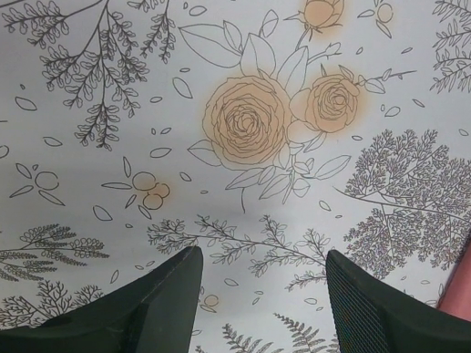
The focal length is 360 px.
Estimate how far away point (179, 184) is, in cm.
15.7
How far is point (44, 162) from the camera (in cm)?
13.8
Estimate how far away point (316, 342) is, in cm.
22.2
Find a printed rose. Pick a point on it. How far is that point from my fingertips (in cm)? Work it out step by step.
Where the fingertips would meet: pixel (261, 256), depth ≈ 14.9 cm
Printed rose: pixel (248, 116), depth ≈ 15.5 cm
Ahead = object depth − fingertip depth = 15.5 − 14.9 = 0.6 cm
Right of the fingertips ≈ -0.6 cm
Down from the fingertips ≈ -6.0 cm
Straight-line distance = √(ahead² + right² + down²) = √(0.6² + (-0.6)² + (-6.0)²) = 6.1 cm
